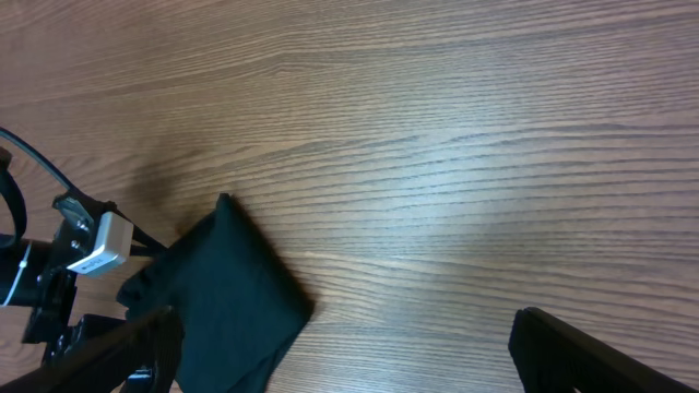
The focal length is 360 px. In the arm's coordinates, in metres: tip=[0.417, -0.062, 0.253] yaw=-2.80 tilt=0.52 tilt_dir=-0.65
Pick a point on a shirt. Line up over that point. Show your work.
Shirt: at (236, 300)
Going straight down, the gripper lands at: (429, 232)
Gap right in the image: about -0.202 m
Gap up in the image: about -0.079 m
Image right, in the arm's axes = (cos(yaw), sin(yaw)) = (cos(-2.80), sin(-2.80)) = (-0.942, -0.335)
Image up, in the arm's axes = (-sin(yaw), cos(yaw)) = (0.335, -0.942)
Move = gap right * image right + gap up * image up = -0.202 * (-0.942, -0.335) + (-0.079) * (0.335, -0.942) = (0.164, 0.142) m
Goal = tip + move = (0.417, -0.062) + (0.164, 0.142) = (0.581, 0.080) m
Distance to move = sqrt(0.164^2 + 0.142^2) = 0.217 m
Lined up to begin with (within 0.02 m)? 0.217 >= 0.02, so no
